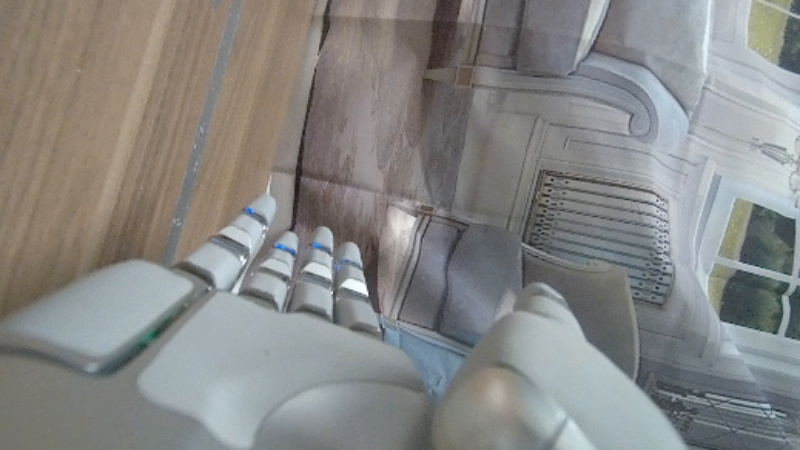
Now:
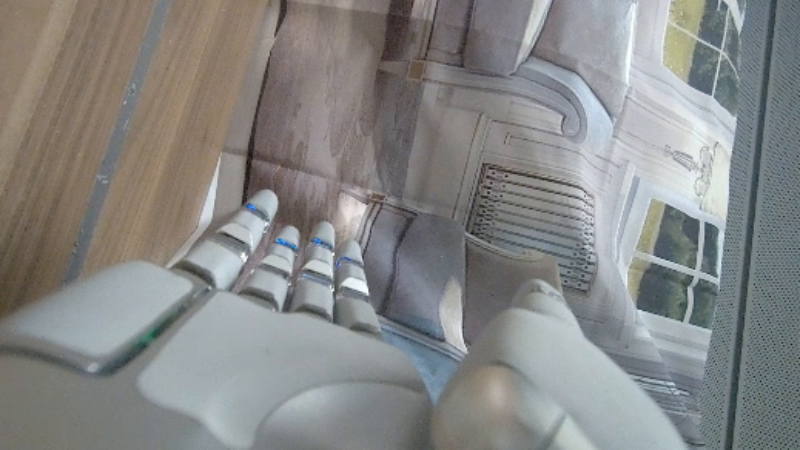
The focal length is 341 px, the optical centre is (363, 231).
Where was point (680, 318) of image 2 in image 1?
[774, 330]
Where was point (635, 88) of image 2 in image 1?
[715, 77]
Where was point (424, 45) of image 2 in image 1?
[473, 49]
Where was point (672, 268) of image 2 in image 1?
[763, 275]
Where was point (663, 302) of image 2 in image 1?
[753, 313]
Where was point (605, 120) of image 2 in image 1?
[678, 116]
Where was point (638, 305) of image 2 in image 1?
[723, 317]
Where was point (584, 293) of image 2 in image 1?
[660, 306]
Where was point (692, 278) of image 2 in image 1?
[788, 285]
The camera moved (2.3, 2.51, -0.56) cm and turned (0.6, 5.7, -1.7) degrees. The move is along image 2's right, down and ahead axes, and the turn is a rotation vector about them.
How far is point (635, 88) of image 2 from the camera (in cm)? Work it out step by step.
Match in image 1: (715, 77)
Lens distortion: small, but non-square pixels can throw off triangulation
Depth ≈ 52.1 cm
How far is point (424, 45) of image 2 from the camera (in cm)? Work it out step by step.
Match in image 1: (473, 49)
Lens distortion: small, but non-square pixels can throw off triangulation
Depth ≈ 49.7 cm
